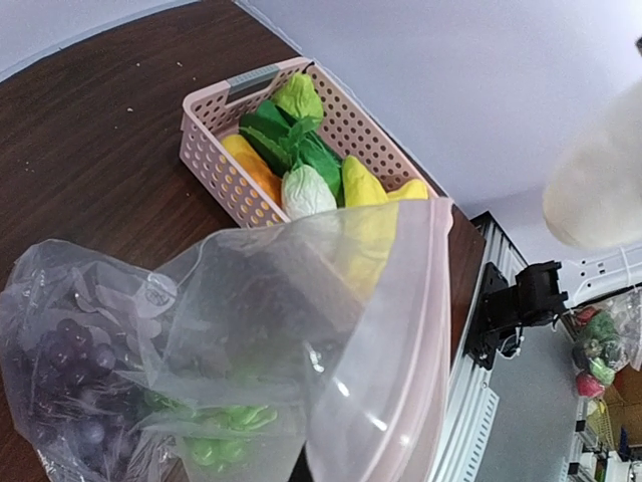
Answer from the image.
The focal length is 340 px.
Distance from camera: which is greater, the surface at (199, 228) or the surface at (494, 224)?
The surface at (494, 224)
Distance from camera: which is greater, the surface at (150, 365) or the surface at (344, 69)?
The surface at (344, 69)
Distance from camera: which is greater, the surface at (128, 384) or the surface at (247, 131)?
The surface at (247, 131)
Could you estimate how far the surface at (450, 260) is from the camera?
Roughly 20.9 inches
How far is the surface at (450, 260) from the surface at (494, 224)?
Roughly 8.2 inches
